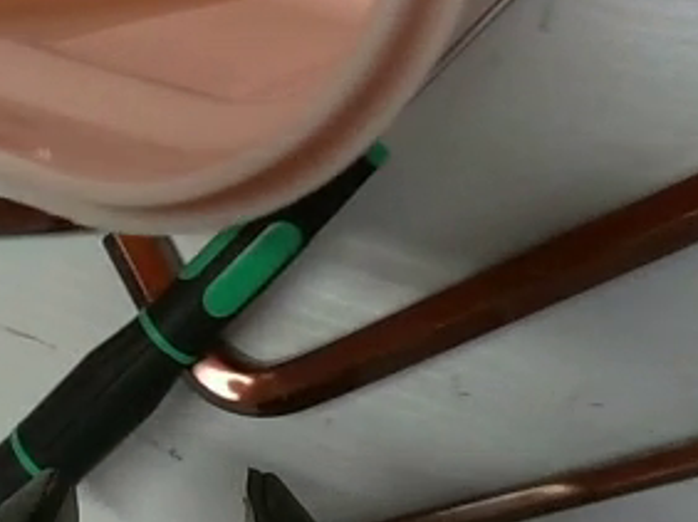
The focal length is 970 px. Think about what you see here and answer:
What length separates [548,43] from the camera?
167mm

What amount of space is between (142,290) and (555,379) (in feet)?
0.256

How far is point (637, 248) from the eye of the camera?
166 mm

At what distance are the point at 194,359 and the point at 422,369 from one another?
0.138ft

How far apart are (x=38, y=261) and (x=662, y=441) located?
124 millimetres

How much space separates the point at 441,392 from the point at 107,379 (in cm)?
6.1

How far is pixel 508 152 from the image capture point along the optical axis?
0.562 ft

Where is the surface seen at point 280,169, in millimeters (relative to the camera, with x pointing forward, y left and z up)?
(66, 5, 6)

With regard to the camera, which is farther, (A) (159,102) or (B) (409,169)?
(B) (409,169)

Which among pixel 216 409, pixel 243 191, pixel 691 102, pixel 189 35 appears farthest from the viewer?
pixel 216 409

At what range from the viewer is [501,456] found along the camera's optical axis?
18.1 cm

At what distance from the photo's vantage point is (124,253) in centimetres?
18.7

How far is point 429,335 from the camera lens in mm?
176

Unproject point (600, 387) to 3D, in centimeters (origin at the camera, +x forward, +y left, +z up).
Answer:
(17.5, -4.3, -2.2)

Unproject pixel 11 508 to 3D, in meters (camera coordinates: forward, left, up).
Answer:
(0.119, 0.044, -0.032)

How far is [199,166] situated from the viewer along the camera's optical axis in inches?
2.68

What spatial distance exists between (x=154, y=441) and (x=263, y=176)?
14.3 cm

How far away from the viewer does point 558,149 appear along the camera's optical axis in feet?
0.556

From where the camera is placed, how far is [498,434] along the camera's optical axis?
181mm

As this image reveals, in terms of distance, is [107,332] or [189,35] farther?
[107,332]

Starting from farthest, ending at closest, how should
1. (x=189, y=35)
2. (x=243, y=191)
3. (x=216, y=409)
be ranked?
1. (x=216, y=409)
2. (x=189, y=35)
3. (x=243, y=191)

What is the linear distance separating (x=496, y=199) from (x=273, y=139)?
0.365ft

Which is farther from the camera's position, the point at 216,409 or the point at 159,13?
the point at 216,409
